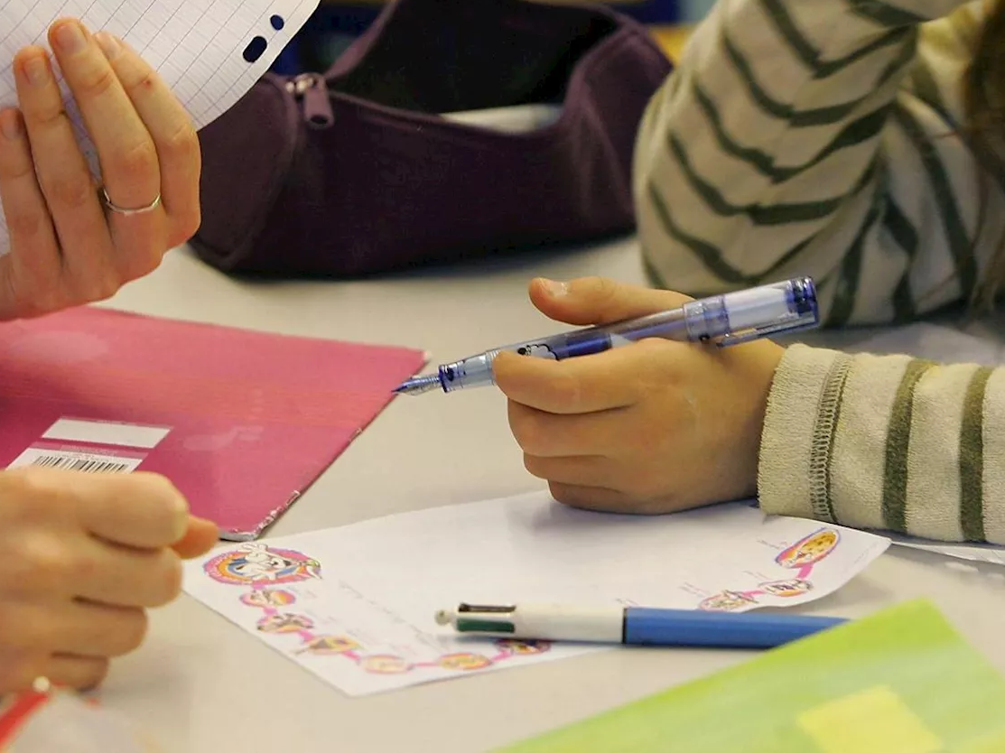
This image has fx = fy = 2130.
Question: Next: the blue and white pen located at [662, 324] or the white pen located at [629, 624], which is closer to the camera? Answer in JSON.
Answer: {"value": "white pen"}

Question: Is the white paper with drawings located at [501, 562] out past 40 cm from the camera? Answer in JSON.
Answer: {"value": true}

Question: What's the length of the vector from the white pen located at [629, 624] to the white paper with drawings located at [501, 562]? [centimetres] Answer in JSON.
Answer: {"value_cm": 6.0}

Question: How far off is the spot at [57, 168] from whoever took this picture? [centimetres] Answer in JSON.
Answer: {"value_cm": 75.3}

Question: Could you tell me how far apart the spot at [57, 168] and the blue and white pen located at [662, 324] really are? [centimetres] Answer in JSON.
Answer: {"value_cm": 22.0}

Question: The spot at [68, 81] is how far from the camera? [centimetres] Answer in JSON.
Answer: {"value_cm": 73.7}

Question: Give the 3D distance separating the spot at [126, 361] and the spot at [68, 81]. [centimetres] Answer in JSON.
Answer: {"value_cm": 13.8}

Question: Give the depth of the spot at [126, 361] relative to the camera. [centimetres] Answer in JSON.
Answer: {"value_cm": 83.2}

